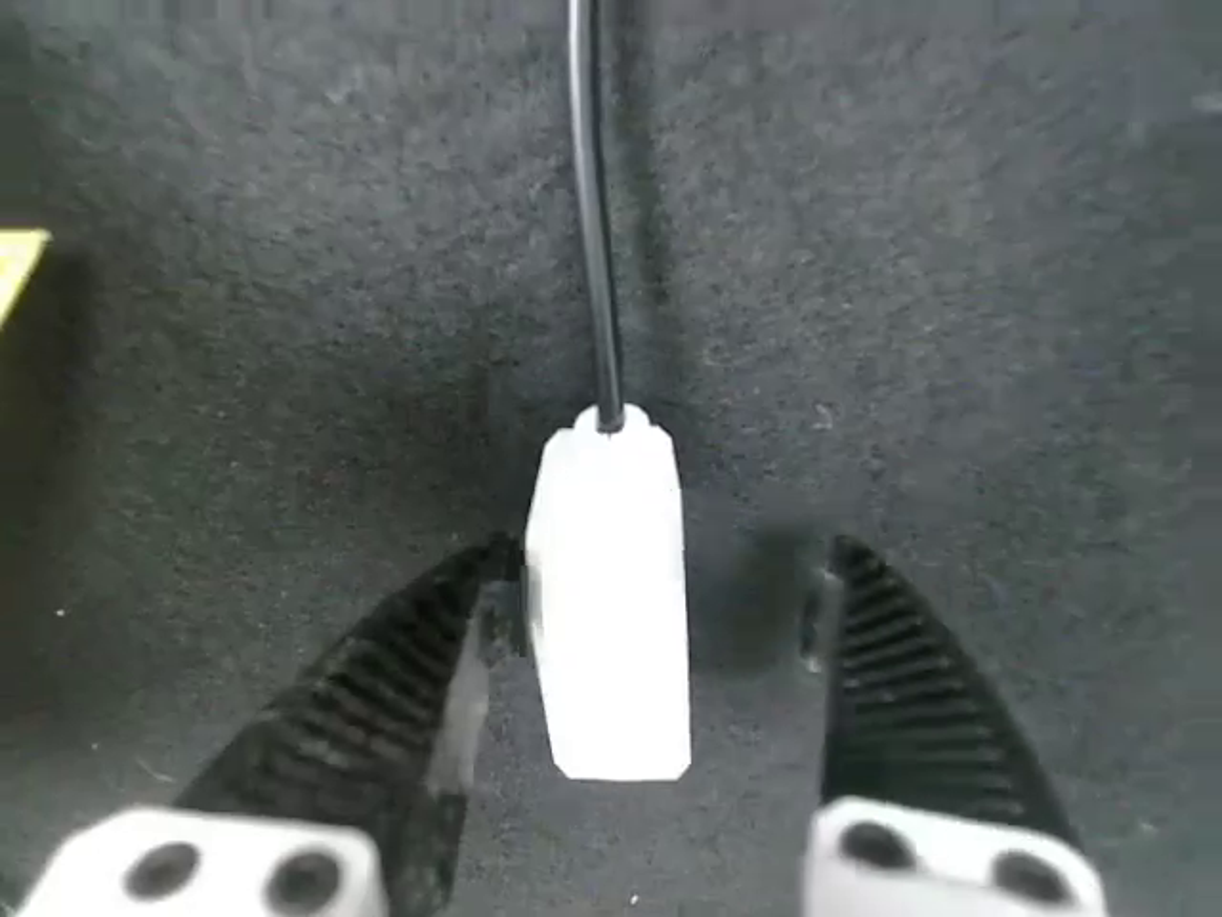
Set the gripper width for the white plug at (608, 591): how wide is it? [inches]
=> 1 in
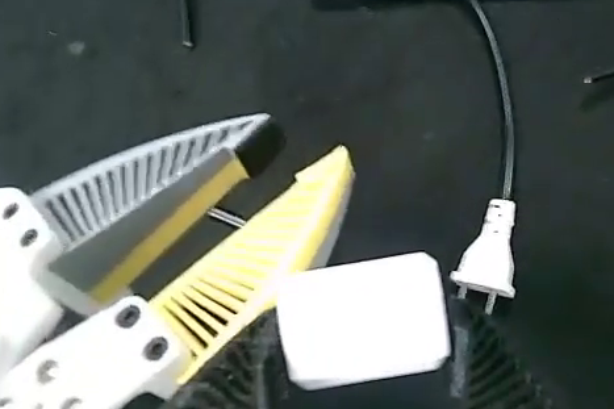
Set the gripper width for the white rectangular plastic socket block at (364, 311): how wide is it? [inches]
=> 1 in
